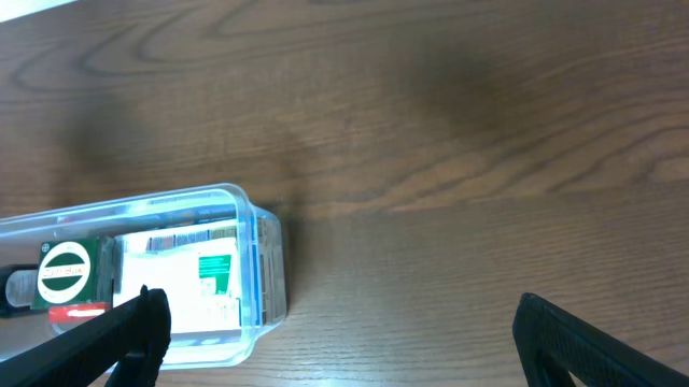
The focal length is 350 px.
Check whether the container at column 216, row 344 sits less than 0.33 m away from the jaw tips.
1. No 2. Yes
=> 2.
